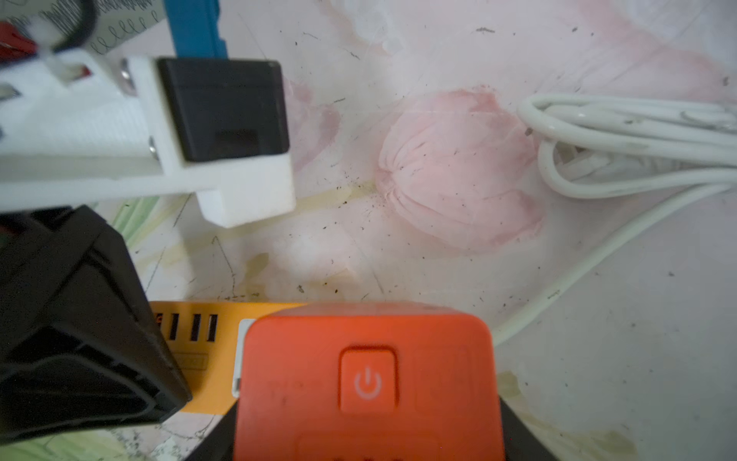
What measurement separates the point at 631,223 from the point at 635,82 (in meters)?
0.091

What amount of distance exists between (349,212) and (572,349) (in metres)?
0.146

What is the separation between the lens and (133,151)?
0.072 meters

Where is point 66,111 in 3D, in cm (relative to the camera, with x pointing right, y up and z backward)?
(-7.5, 2.7, -6.5)

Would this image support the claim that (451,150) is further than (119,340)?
Yes

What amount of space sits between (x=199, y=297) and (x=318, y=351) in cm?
14.7

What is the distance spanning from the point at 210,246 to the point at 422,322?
16.5cm

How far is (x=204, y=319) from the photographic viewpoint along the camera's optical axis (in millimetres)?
135

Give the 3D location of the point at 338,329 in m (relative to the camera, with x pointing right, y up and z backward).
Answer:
(-0.006, -0.022, -0.060)

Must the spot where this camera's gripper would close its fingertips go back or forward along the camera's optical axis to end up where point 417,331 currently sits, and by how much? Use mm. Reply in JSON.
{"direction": "back", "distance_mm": 35}

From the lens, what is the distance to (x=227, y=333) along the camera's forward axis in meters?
0.133

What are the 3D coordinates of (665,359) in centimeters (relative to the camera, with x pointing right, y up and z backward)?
(16.0, -6.6, -13.7)

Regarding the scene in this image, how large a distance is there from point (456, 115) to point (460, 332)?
0.158 meters

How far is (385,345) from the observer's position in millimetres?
59

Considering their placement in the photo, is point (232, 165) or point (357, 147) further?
point (357, 147)

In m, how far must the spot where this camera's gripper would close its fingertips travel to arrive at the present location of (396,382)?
0.042

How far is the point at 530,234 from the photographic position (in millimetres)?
158

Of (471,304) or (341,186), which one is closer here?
(471,304)

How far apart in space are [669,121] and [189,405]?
0.926 ft

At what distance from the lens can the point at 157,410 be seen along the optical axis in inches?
4.50

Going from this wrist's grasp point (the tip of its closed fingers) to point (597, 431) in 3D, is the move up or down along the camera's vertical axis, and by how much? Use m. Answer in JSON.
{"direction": "down", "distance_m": 0.048}

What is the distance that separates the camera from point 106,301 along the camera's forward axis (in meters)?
0.098

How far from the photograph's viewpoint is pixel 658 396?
0.134m

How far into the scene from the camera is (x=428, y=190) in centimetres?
17.0

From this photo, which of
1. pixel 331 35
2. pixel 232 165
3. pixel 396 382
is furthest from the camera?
pixel 331 35

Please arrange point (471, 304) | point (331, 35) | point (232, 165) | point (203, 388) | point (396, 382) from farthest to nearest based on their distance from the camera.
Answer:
point (331, 35)
point (471, 304)
point (203, 388)
point (232, 165)
point (396, 382)

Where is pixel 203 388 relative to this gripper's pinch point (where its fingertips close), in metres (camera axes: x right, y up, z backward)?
(-0.080, -0.024, -0.032)
